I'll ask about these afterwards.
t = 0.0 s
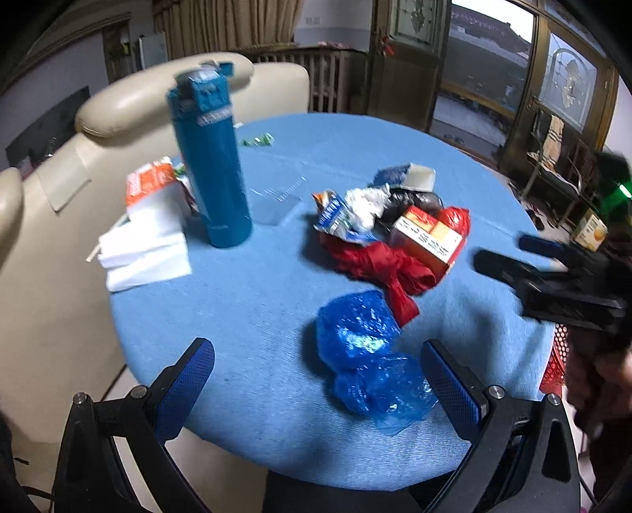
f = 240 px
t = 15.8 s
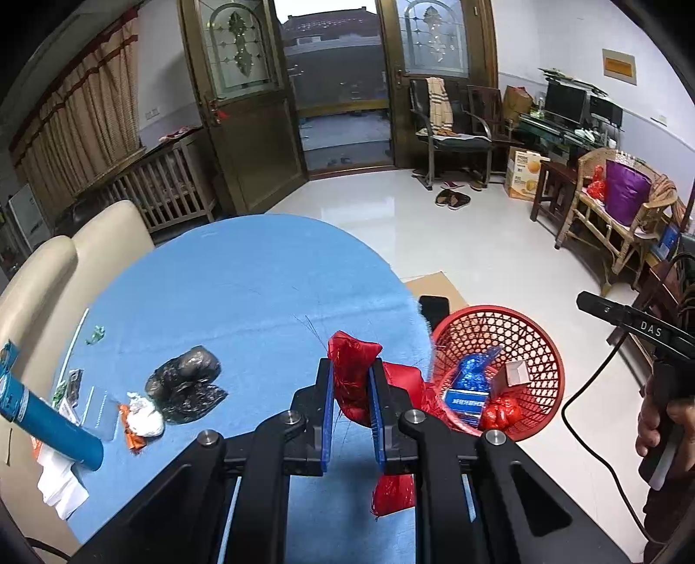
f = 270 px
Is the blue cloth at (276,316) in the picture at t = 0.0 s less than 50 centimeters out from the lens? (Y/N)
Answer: Y.
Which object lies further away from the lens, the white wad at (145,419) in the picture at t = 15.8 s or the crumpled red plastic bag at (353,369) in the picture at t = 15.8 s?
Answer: Looking at the white wad at (145,419) in the picture at t = 15.8 s and the crumpled red plastic bag at (353,369) in the picture at t = 15.8 s, the one further back is the white wad.
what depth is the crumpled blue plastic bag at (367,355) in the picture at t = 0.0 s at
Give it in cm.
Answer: The distance from the camera to the crumpled blue plastic bag at (367,355) in the picture at t = 0.0 s is 17.9 centimeters.
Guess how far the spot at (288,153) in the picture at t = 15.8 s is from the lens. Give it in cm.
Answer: The spot at (288,153) in the picture at t = 15.8 s has a depth from the camera of 209.0 centimeters.
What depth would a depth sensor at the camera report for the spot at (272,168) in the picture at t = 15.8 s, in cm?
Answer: From the lens, the spot at (272,168) in the picture at t = 15.8 s is about 198.0 centimeters away.
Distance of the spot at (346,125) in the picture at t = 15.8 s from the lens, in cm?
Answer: The range from the camera to the spot at (346,125) in the picture at t = 15.8 s is 232.7 centimeters.
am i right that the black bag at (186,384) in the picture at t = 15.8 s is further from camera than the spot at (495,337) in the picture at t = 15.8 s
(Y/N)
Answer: N.
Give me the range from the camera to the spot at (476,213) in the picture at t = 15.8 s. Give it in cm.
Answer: From where the picture was taken, the spot at (476,213) in the picture at t = 15.8 s is about 169.0 centimeters away.
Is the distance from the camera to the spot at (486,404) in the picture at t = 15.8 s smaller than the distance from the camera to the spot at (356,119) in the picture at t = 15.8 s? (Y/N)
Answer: Y.
